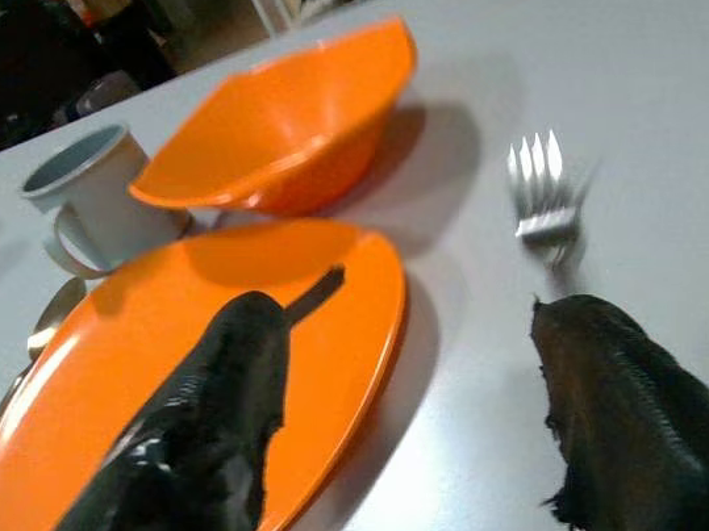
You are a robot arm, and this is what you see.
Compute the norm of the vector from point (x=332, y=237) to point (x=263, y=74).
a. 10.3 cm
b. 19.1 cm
b

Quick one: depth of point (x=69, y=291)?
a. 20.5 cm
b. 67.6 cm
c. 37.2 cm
c

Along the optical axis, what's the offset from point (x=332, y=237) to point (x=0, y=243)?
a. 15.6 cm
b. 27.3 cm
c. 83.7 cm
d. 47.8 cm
b

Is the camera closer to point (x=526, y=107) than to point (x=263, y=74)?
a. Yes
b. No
a

